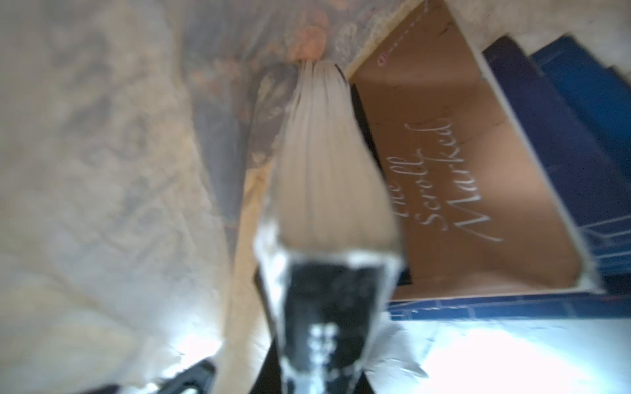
Question: In this picture, how far from the camera is the spot at pixel x=425, y=347?
Answer: 17.5 centimeters.

Question: How far back from the lens is the spot at pixel x=423, y=102?
Answer: 12.1 centimeters.

Question: How far from the camera would you say the spot at pixel x=526, y=361 is?
Answer: 13.7 centimeters.

